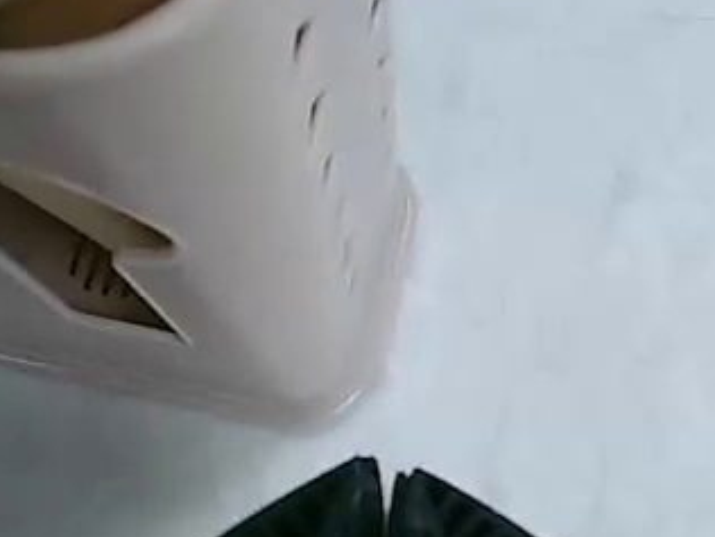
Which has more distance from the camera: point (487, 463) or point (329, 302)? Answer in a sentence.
As for point (329, 302) and point (487, 463), the farther away is point (487, 463).

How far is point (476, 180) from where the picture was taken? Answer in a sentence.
From the lens, point (476, 180) is about 25.5cm away.

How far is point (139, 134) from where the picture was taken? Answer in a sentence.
From the lens, point (139, 134) is about 11.1cm away.

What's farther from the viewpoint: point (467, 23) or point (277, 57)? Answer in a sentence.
Between point (467, 23) and point (277, 57), the greater distance from the camera belongs to point (467, 23).

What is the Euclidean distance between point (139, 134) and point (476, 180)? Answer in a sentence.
The vector from point (139, 134) to point (476, 180) has a length of 15.4cm.

